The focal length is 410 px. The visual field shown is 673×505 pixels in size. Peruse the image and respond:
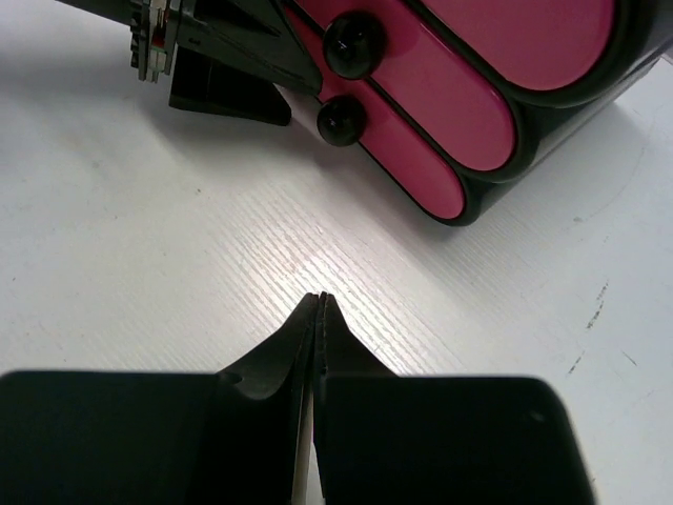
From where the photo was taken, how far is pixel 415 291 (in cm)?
25.8

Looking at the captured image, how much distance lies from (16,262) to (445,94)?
26.0 cm

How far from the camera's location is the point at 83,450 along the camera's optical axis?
3.0cm

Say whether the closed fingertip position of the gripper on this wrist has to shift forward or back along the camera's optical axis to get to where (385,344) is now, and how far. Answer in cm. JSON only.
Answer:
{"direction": "forward", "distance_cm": 9.7}

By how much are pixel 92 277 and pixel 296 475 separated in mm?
223

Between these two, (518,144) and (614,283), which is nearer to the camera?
(518,144)

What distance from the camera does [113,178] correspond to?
0.872 ft

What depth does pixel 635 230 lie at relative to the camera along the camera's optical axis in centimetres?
28.6

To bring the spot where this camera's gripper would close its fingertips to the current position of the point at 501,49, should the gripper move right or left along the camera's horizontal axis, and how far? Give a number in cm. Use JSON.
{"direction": "right", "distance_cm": 6.7}

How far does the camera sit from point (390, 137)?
246 millimetres

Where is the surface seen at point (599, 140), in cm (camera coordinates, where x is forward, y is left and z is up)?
(30.7, -19.8, 8.9)

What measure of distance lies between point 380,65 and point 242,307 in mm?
155

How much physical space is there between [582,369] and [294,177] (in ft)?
0.718

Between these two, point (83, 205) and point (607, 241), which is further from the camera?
point (607, 241)

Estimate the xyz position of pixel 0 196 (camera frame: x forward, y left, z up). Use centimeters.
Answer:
(25.6, 21.1, 3.9)

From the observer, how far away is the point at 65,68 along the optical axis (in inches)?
11.37

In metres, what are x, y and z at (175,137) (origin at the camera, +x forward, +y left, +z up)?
(0.279, 0.110, 0.083)

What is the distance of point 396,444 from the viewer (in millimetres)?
31

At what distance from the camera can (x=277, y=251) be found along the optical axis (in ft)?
0.850

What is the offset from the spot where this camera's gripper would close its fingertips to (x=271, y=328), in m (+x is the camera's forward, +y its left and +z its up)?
(0.095, 0.032, -0.025)

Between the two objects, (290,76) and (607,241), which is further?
(607,241)

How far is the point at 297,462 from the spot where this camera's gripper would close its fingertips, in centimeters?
8.2

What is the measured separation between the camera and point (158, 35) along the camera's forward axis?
20.5 cm

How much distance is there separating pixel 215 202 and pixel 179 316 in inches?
2.98

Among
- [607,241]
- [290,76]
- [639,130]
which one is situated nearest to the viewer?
[290,76]

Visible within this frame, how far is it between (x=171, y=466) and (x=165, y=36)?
22.3 centimetres

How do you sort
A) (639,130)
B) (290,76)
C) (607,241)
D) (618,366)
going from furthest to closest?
1. (639,130)
2. (607,241)
3. (618,366)
4. (290,76)
